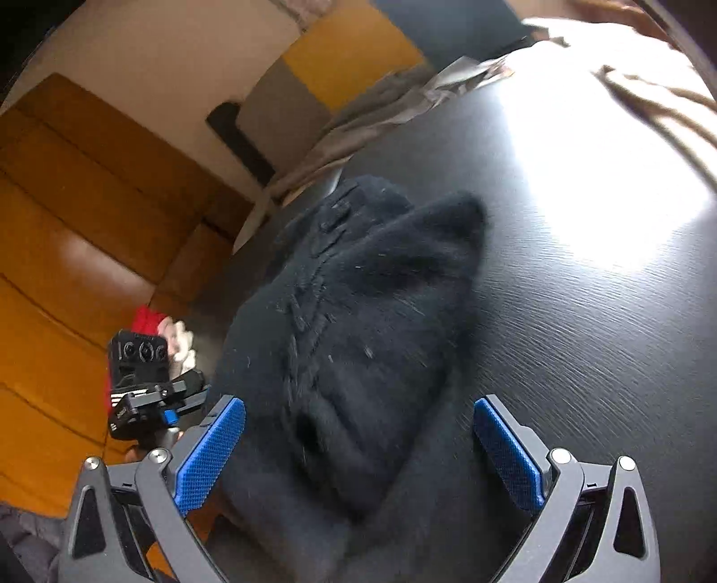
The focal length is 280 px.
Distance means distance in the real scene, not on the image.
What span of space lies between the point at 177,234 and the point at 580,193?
1.377 m

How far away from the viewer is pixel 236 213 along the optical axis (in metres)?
1.302

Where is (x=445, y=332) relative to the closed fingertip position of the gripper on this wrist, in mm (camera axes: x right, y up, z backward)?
(53, 21, -36)

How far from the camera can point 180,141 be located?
100.4 cm

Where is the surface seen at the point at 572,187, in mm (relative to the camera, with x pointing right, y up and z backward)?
(168, 94, -151)

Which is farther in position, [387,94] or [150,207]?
[150,207]

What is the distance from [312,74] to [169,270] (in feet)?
3.234

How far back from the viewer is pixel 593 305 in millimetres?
112

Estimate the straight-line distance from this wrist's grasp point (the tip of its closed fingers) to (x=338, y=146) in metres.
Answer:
0.809

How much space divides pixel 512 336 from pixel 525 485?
9.6 centimetres

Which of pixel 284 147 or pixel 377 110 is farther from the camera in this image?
pixel 284 147

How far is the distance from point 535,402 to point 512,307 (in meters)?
0.060

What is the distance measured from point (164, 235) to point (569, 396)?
1385 mm

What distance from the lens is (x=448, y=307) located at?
0.562 ft

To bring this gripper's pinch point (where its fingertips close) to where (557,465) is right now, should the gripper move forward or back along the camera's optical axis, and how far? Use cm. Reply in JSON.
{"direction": "back", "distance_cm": 7.3}

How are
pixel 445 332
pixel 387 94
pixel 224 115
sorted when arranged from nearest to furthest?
pixel 445 332 → pixel 387 94 → pixel 224 115

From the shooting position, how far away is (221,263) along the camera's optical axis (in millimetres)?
1201

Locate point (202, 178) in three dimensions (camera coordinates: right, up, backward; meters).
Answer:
(-0.817, 0.678, -1.167)

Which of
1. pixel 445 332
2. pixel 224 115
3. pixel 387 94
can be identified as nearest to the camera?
pixel 445 332

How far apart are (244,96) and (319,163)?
54.2 cm

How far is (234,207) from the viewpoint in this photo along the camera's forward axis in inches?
50.95

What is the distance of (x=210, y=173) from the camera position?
1207 millimetres

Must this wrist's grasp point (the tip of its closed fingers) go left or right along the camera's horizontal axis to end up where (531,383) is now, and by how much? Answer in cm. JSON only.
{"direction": "right", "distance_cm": 9.1}

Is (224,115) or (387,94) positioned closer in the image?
(387,94)

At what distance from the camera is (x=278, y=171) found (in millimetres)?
1040

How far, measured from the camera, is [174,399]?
19.5 centimetres

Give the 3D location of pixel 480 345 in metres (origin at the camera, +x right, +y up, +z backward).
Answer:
(0.073, -0.023, -0.152)
